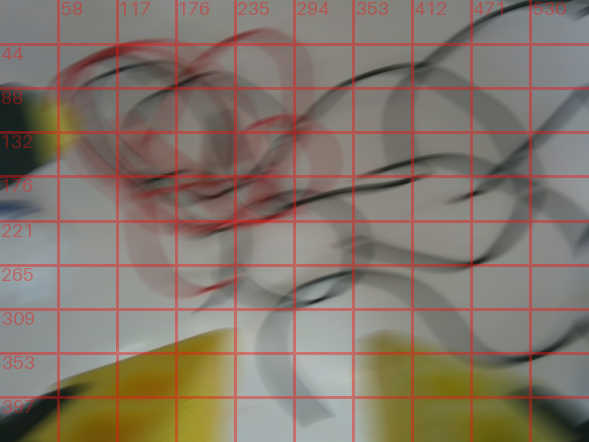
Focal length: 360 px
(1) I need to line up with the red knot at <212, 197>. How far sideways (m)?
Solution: Left 0.059 metres.
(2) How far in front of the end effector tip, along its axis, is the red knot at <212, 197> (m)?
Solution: 0.166 metres.
